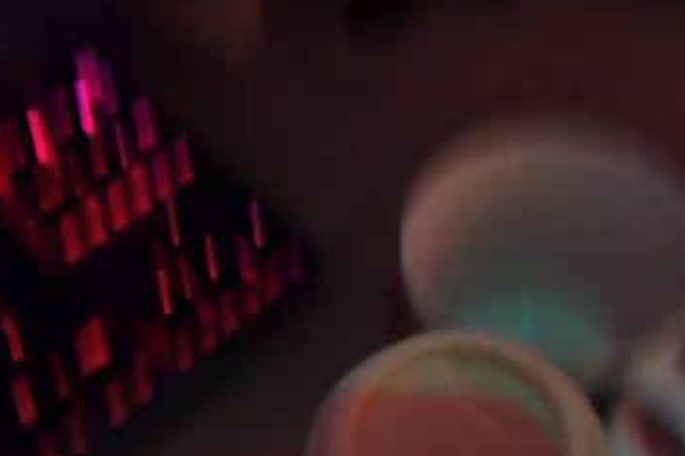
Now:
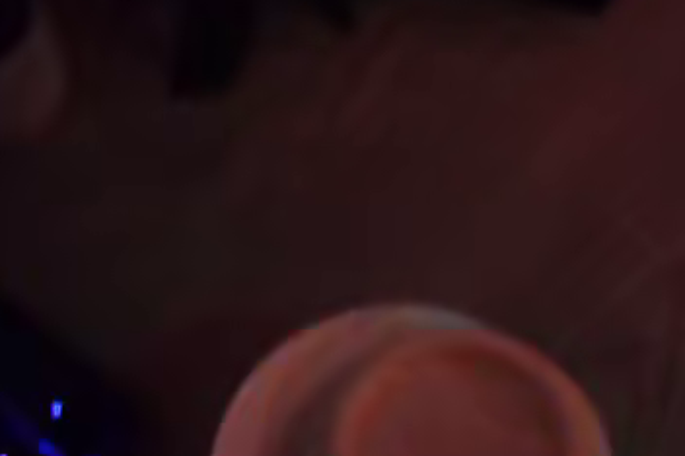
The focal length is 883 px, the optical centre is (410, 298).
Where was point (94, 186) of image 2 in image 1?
[279, 90]
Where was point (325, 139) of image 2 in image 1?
[478, 71]
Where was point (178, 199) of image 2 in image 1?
[349, 106]
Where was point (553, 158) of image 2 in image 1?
[680, 100]
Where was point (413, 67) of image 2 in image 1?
[557, 22]
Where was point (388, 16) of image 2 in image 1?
out of view
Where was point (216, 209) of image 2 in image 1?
[382, 116]
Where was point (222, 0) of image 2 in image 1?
out of view
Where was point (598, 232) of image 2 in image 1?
out of view
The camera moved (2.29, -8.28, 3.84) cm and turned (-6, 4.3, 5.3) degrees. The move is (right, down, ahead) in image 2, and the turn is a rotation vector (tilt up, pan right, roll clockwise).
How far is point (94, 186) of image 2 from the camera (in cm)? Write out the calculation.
Match in image 1: (279, 90)
Lens distortion: small
Without the rotation = (279, 90) rotated by (6, -4.3, -5.3) degrees = (181, 3)
Disparity in y = 3 - 186 = -183 px
Pixels from centre = 3 - 298 = -295 px
Depth = (focal length * move down - pixels from centre * move ahead) / disparity = (883 * (-8.28) - (-295) * 3.84) / (-183) = (-7311.24 - (-1132.8)) / (-183) = -6178.44 / (-183) = 33.8 cm
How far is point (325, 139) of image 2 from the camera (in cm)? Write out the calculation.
Match in image 1: (478, 71)
Lens distortion: small
Without the rotation = (478, 71) rotated by (6, -4.3, -5.3) degrees = (387, -32)
Disparity in y = -32 - 139 = -171 px
Pixels from centre = -32 - 298 = -330 px
Depth = (focal length * move down - pixels from centre * move ahead) / disparity = (883 * (-8.28) - (-330) * 3.84) / (-171) = (-7311.24 - (-1267.2)) / (-171) = -6044.04 / (-171) = 35.3 cm
